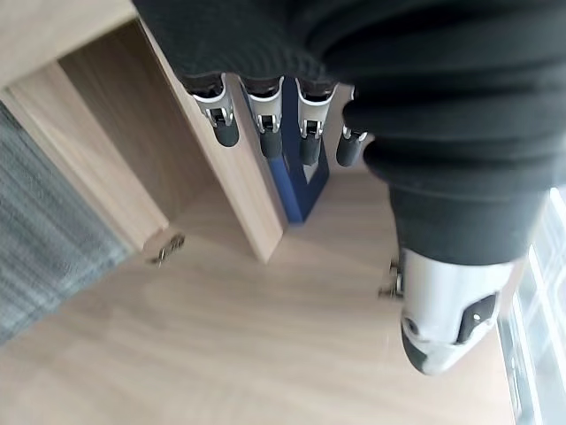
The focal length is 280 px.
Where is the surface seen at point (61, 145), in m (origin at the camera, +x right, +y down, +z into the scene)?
(-0.469, -0.169, 0.575)

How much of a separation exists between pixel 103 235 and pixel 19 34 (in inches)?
18.03

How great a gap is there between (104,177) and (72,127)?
0.377 ft

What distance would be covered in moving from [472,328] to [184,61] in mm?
110

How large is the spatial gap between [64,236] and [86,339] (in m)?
0.241

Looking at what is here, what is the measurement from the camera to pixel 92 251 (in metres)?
0.698

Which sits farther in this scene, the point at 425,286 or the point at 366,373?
the point at 366,373

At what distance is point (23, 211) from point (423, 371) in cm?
77.2

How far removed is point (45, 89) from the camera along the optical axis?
1.785 ft

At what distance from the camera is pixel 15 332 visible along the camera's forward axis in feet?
1.869

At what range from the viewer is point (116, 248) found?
743mm

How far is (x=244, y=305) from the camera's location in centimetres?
50.4

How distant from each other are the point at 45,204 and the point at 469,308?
2.606 feet

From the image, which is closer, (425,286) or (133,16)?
(425,286)

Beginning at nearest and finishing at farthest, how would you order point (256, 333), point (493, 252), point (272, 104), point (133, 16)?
point (493, 252), point (272, 104), point (133, 16), point (256, 333)

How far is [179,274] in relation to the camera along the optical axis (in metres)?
0.607

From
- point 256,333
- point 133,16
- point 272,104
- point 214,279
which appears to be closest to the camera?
point 272,104

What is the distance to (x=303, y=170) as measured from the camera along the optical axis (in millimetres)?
598

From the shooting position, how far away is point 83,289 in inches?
26.86

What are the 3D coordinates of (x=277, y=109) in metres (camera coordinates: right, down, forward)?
(-0.007, -0.066, 0.155)

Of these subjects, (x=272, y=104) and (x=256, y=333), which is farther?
(x=256, y=333)

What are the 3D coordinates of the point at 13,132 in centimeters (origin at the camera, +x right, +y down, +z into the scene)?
(-55.2, -19.1, 55.4)

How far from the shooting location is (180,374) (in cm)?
46.3
